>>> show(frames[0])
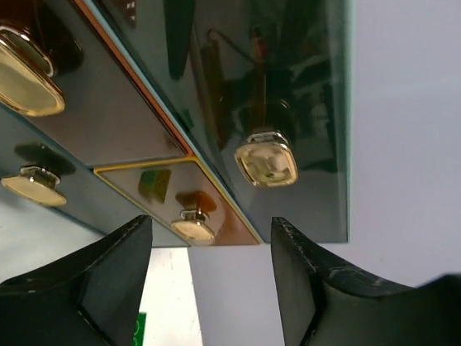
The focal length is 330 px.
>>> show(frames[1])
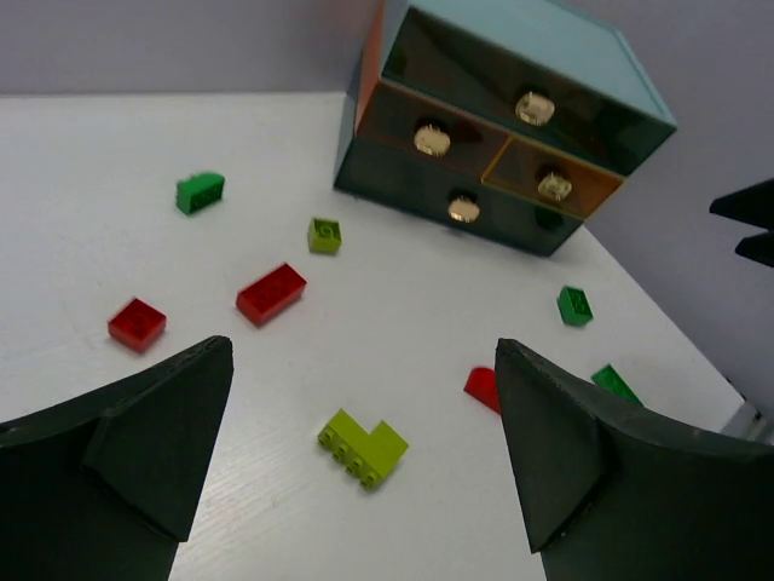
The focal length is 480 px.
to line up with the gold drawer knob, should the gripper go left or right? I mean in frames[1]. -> Right.
